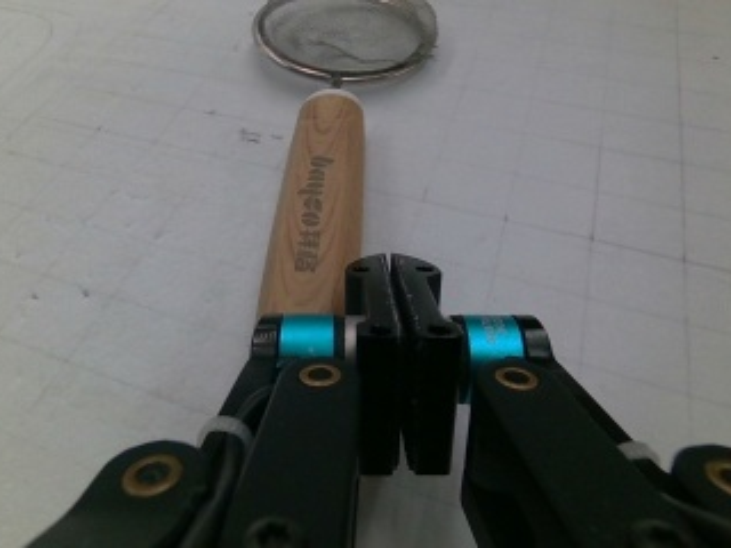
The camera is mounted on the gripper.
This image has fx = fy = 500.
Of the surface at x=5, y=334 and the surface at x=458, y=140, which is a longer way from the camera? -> The surface at x=458, y=140
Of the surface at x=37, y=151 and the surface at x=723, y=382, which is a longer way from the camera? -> The surface at x=37, y=151
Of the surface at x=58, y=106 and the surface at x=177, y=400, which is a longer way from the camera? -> The surface at x=58, y=106
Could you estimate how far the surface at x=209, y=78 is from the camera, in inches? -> Approx. 7 inches
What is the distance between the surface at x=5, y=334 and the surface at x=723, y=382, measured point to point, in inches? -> Approx. 7 inches
